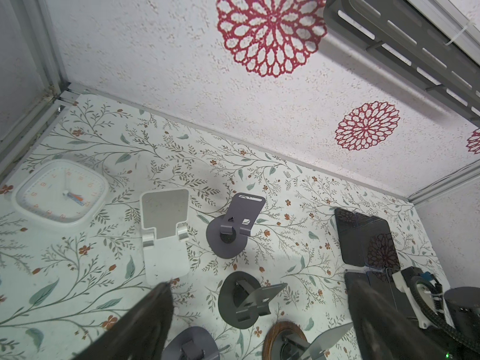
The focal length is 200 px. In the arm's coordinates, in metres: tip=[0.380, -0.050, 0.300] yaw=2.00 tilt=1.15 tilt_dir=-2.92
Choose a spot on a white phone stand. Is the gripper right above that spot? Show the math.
White phone stand: at (164, 230)
Going straight down, the gripper lands at: (187, 323)
Error right in the picture ~ -0.064 m
Error up in the picture ~ 0.107 m
Picture right, in the arm's axes = (cos(yaw), sin(yaw)) = (cos(2.00), sin(2.00)) = (-0.416, 0.909)
Picture up, in the arm's axes = (-sin(yaw), cos(yaw)) = (-0.909, -0.416)
Move = error right * picture right + error up * picture up = -0.064 * (-0.416, 0.909) + 0.107 * (-0.909, -0.416) = (-0.071, -0.103) m
Goal = tip + move = (0.380, -0.050) + (-0.071, -0.103) = (0.309, -0.153) m
Distance to move = sqrt((-0.071)**2 + (-0.103)**2) = 0.125 m
Lined up (within 0.02 m)? 0.125 >= 0.02, so no
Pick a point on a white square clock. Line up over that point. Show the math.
White square clock: at (59, 191)
Going straight down, the gripper lands at: (187, 323)
Error right in the picture ~ -0.215 m
Error up in the picture ~ 0.145 m
Picture right, in the arm's axes = (cos(yaw), sin(yaw)) = (cos(2.00), sin(2.00)) = (-0.416, 0.909)
Picture up, in the arm's axes = (-sin(yaw), cos(yaw)) = (-0.909, -0.416)
Move = error right * picture right + error up * picture up = -0.215 * (-0.416, 0.909) + 0.145 * (-0.909, -0.416) = (-0.042, -0.256) m
Goal = tip + move = (0.380, -0.050) + (-0.042, -0.256) = (0.338, -0.306) m
Distance to move = sqrt((-0.042)**2 + (-0.256)**2) = 0.259 m
Already lined up (within 0.02 m)? 0.259 >= 0.02, so no
